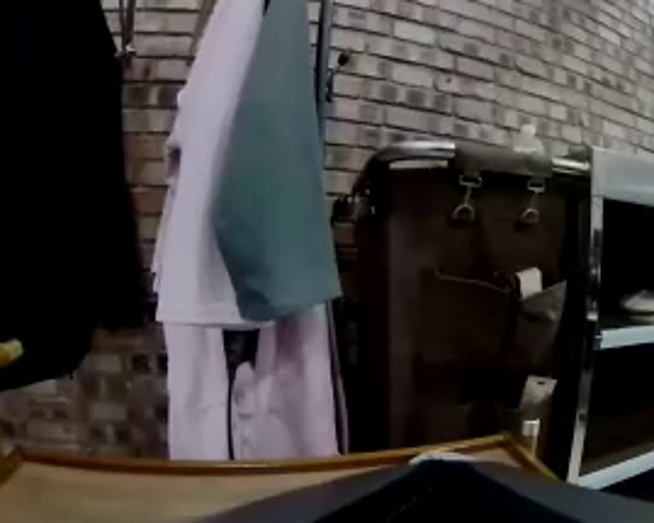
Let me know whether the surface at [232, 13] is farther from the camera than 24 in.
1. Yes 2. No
2
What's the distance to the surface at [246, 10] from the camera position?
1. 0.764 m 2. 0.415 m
2
